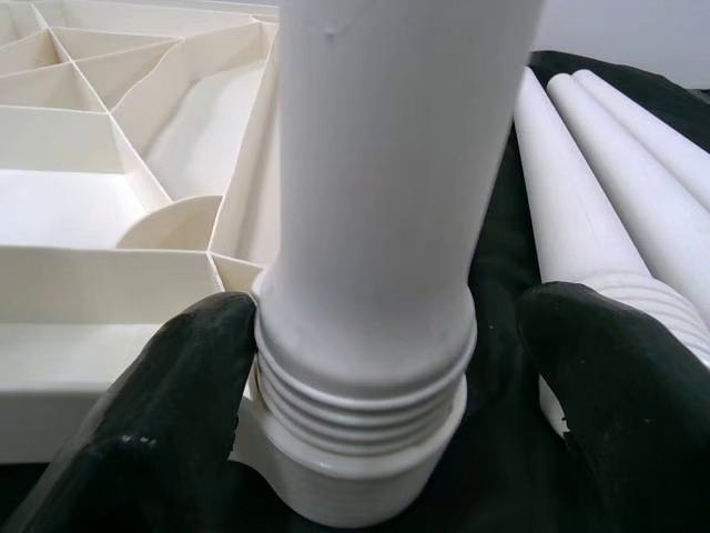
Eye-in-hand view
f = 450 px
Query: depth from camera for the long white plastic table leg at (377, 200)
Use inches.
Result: 2.3
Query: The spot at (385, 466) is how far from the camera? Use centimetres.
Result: 8.9
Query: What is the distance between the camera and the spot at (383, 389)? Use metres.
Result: 0.074
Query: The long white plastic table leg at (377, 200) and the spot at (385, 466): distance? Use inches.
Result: 2.3
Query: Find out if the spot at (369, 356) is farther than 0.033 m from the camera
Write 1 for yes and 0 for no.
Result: 1
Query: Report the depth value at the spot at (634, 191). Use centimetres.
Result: 23.5
